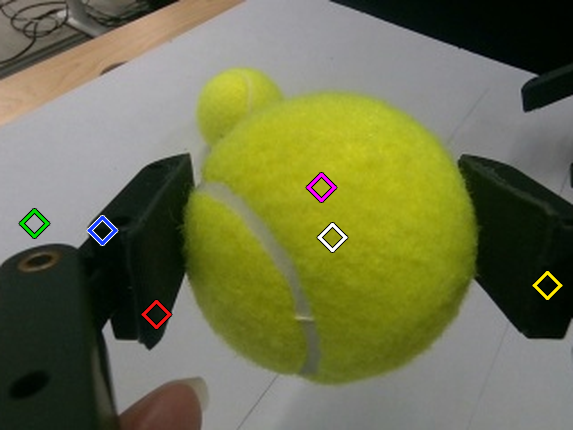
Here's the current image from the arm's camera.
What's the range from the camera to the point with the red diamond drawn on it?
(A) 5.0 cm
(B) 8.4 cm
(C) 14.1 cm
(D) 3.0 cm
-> B
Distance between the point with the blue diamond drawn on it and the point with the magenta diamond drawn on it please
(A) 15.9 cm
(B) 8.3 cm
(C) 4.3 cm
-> C
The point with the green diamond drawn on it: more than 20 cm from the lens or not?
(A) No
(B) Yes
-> B
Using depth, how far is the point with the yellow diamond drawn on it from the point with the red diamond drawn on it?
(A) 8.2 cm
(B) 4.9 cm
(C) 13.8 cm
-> A
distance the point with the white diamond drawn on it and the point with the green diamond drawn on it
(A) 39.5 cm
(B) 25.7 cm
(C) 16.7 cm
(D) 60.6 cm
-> B
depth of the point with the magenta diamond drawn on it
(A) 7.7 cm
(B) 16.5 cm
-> A
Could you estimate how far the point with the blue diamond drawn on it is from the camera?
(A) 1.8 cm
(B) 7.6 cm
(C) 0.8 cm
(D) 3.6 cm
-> B
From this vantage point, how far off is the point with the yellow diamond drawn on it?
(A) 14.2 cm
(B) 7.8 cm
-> B
